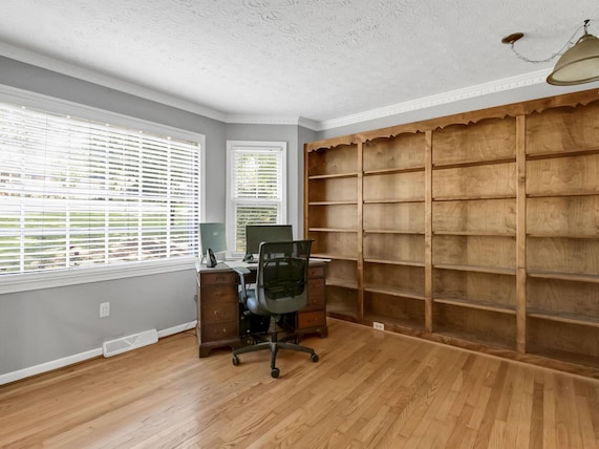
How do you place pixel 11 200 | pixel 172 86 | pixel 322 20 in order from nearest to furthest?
pixel 322 20 < pixel 11 200 < pixel 172 86

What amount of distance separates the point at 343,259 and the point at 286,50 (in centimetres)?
252

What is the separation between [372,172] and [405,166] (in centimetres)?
39

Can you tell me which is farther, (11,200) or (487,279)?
(487,279)

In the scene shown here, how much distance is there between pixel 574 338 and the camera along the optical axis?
2591 millimetres

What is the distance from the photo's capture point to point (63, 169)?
2.55 metres

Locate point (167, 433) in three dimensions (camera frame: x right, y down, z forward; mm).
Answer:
(-765, 1212, 1728)

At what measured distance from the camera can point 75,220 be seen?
2.62m

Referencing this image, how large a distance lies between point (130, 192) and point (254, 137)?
5.21 feet

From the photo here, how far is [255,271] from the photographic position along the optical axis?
9.54 feet

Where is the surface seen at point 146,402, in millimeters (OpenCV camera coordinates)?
(-1045, 1215, 2039)

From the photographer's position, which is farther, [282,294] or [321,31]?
[282,294]

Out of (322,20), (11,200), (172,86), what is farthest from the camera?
(172,86)

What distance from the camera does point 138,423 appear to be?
1825 millimetres

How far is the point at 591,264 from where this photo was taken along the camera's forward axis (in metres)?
2.48

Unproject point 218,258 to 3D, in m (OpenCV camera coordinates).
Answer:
(-0.96, 0.41, 3.55)

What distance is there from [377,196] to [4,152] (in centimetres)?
350

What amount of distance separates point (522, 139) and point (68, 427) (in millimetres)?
3926

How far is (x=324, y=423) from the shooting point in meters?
1.80

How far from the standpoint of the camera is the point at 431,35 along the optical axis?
211 cm

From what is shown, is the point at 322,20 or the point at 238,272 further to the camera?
the point at 238,272

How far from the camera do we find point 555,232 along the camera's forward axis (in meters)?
2.58

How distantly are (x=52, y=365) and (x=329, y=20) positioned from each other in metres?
3.38
